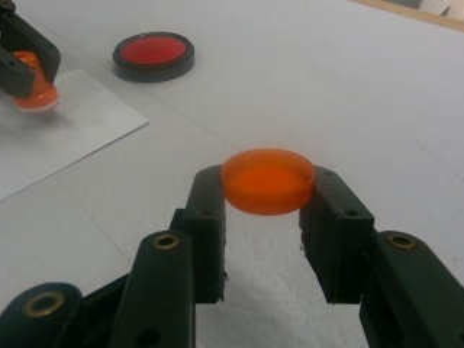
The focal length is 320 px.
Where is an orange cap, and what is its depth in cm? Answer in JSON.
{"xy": [42, 100], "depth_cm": 19.7}
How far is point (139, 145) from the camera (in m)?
0.20
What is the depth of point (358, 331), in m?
0.13
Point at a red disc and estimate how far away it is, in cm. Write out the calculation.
Position in the image: (154, 50)
Endpoints: (122, 50), (186, 50)
Span in the image = 186 - 122 = 64 px
Real span: about 5.5 cm
Distance from the camera = focal length * real span / span in the image = 320 * 5.5 / 64 = 27.5 cm
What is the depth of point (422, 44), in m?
0.31
